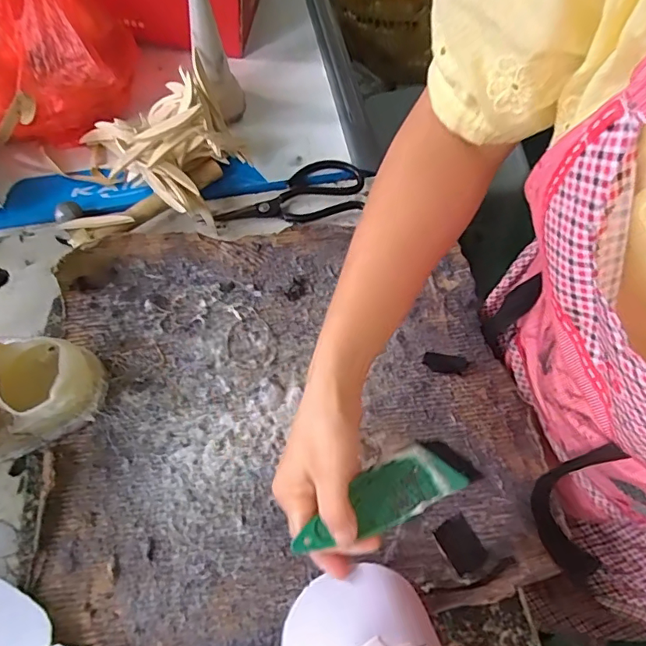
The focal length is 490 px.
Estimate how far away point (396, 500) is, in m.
0.31
